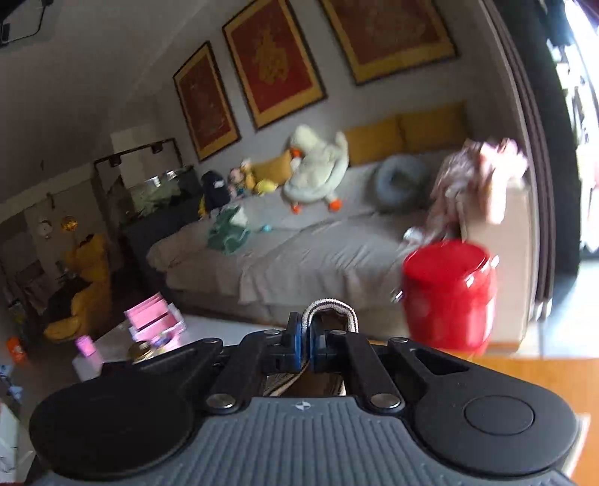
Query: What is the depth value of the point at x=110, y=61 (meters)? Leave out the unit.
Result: 1.73
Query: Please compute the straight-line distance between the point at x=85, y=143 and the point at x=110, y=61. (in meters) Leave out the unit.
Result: 1.95
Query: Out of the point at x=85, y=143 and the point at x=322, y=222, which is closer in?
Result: point at x=322, y=222
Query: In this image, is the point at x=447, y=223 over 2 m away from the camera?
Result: no
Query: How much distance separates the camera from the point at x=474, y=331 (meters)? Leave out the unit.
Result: 0.56
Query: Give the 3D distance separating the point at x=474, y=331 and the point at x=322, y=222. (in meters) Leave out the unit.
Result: 1.31
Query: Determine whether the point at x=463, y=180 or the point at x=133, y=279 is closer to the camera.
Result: point at x=463, y=180
